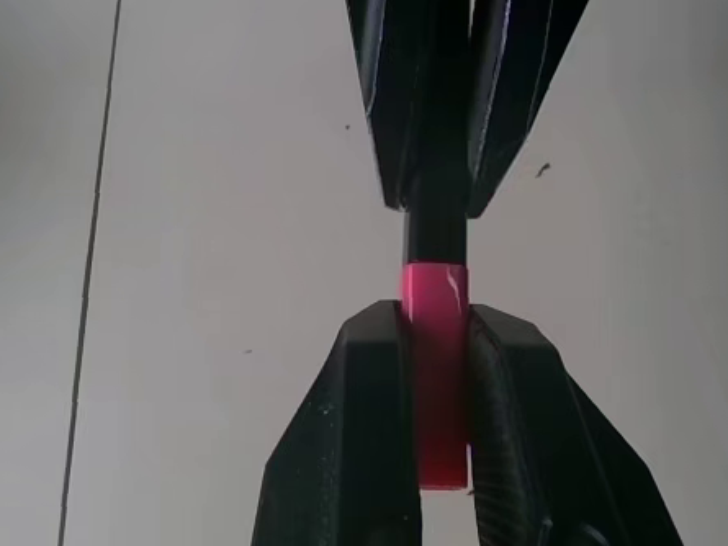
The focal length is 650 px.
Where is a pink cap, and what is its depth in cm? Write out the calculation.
Position in the image: (437, 368)
Endpoints: (435, 262), (435, 489)
Apparent span = 489 - 262 = 227 px
Physical span ≈ 3.3 cm
Depth = focal length × physical span / apparent span = 650 × 3.3 / 227 = 9.4 cm
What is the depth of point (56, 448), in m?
0.21
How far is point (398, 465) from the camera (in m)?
0.06
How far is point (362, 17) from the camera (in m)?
0.09
